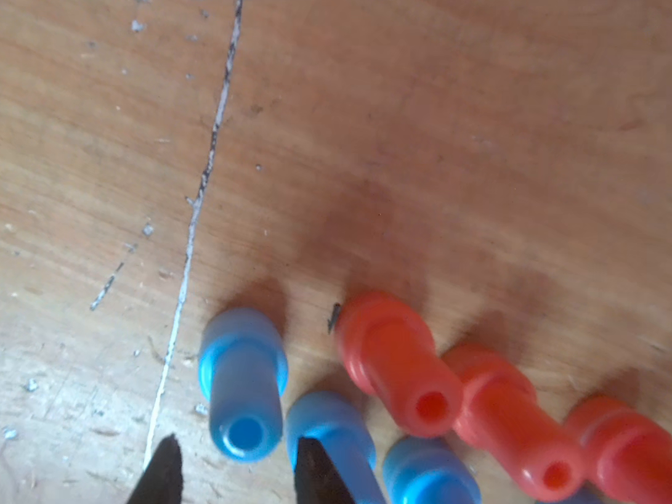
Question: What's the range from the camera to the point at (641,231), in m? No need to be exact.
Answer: roughly 0.15 metres

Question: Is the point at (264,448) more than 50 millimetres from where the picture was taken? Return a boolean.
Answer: true

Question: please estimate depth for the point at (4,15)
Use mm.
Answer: roughly 90 millimetres

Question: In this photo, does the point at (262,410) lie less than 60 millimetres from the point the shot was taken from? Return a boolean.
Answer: false

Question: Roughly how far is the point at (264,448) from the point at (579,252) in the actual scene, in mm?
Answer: roughly 113 millimetres

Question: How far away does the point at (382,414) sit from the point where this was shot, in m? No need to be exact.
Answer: roughly 0.15 metres

